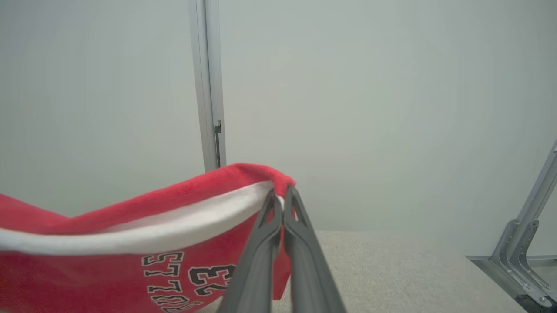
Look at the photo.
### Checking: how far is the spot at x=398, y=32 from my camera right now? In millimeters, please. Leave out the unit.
490

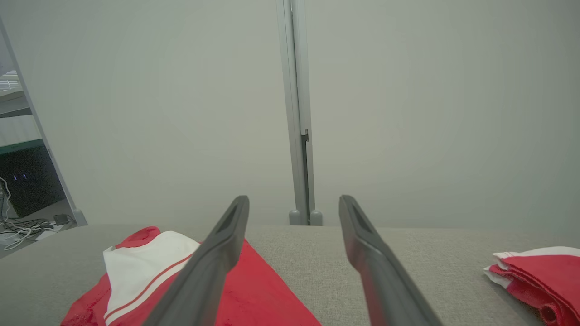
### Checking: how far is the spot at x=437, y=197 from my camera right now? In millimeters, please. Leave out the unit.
628

